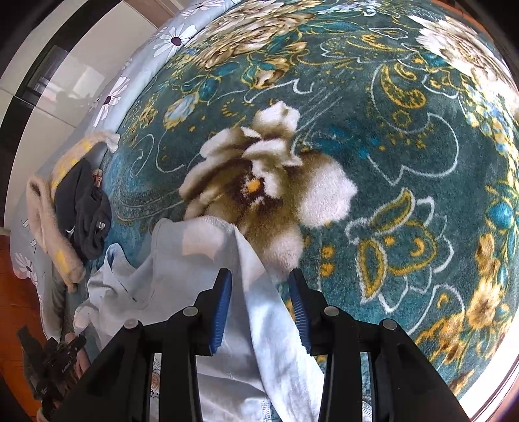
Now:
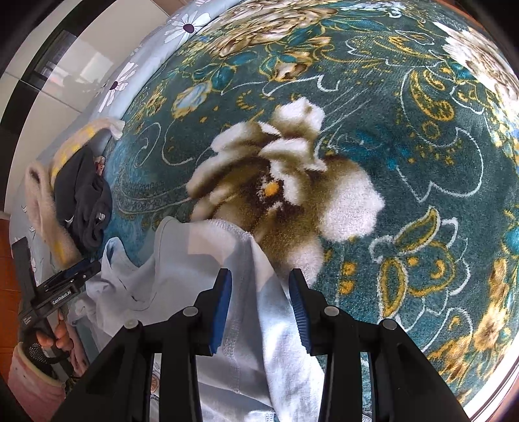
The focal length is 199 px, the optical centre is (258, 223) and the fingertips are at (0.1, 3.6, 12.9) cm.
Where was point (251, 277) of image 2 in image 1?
[238, 266]
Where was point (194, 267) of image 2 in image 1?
[188, 262]
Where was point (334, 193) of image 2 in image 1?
[310, 185]
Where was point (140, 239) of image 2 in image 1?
[138, 242]
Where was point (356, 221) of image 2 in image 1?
[330, 207]
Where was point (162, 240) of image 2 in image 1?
[158, 240]
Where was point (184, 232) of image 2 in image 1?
[178, 233]
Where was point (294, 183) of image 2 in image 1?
[273, 179]
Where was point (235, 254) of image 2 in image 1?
[224, 248]
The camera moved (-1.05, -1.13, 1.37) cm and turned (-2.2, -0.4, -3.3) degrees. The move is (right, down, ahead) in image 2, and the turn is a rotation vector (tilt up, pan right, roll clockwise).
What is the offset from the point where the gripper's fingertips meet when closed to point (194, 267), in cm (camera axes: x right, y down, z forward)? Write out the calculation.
Match in image 1: (188, 262)
Lens distortion: small
Without the rotation = (188, 262) rotated by (2.2, 0.4, 3.3) degrees = (188, 250)
Disparity in y = 250 - 267 = -17 px
Pixels from centre = 250 - 223 = 27 px
Depth = (focal length * move down - pixels from centre * move ahead) / disparity = (199 * (-1.13) - 27 * 1.37) / (-17) = (-224.87 - 36.99) / (-17) = -261.86 / (-17) = 15.4 cm
Right of the camera ~ -5.2 cm
Down from the camera ~ 3.6 cm
Offset = (right, down, depth) - fingertips = (-5.2, 3.6, 15.4) - (0.1, 3.6, 12.9) = (-5.3, 0.0, 2.5) cm
Between the fingers? no
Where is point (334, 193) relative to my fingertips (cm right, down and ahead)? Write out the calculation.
Match in image 1: (310, 185)
Lens distortion: too large to triangulate
Estimated depth ~ 12.4 cm
Right of the camera ~ 5.0 cm
Down from the camera ~ -1.9 cm
Offset = (right, down, depth) - fingertips = (5.0, -1.9, 12.4) - (0.1, 3.6, 12.9) = (4.9, -5.5, -0.5) cm
Between the fingers? no
